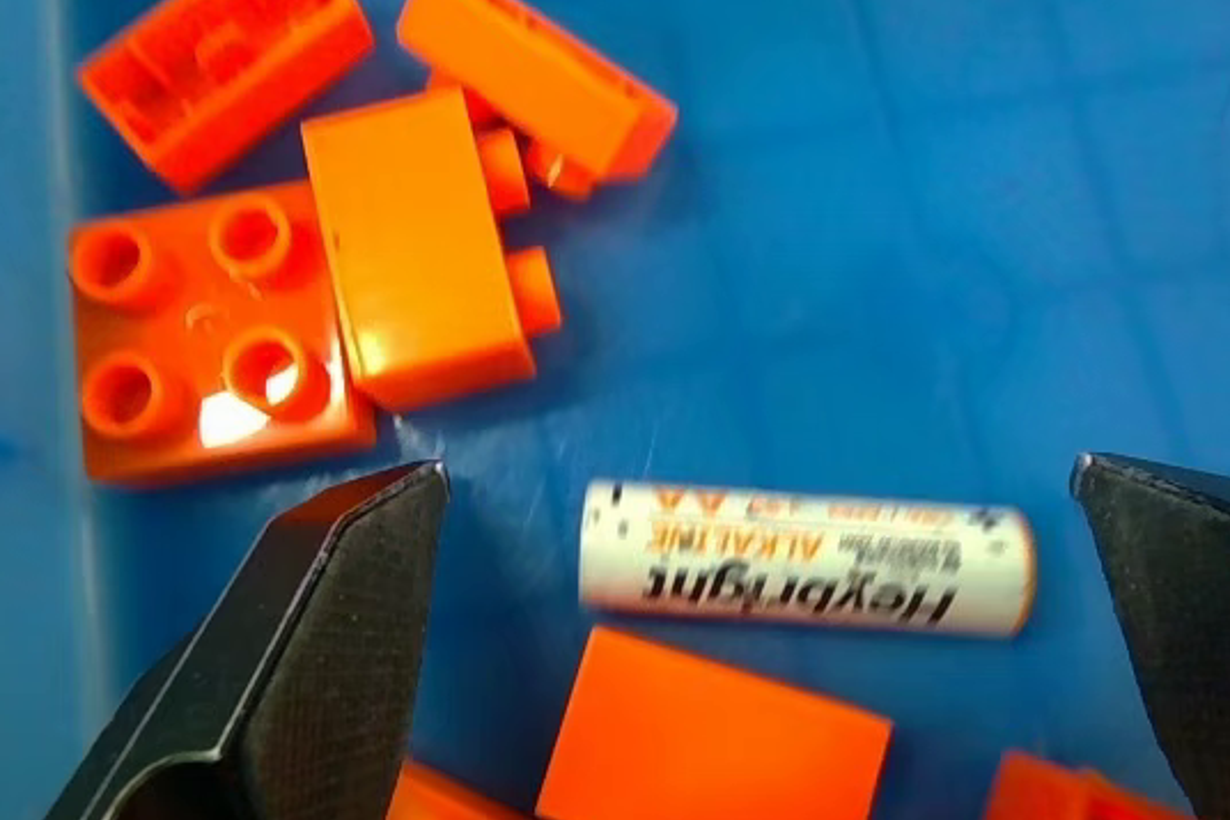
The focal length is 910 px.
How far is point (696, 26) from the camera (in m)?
0.129
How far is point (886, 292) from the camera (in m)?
0.122
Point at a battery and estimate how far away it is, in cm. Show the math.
Pixel: (666, 550)
Edge pixels: (582, 544), (1035, 575)
Size in pixels = √((1035 − 582)² + (575 − 544)²) = 454 px
Real size ≈ 5.3 cm
Depth = focal length × real size ÷ size in pixels = 910 × 5.3 ÷ 454 = 10.6 cm
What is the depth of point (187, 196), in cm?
11.6
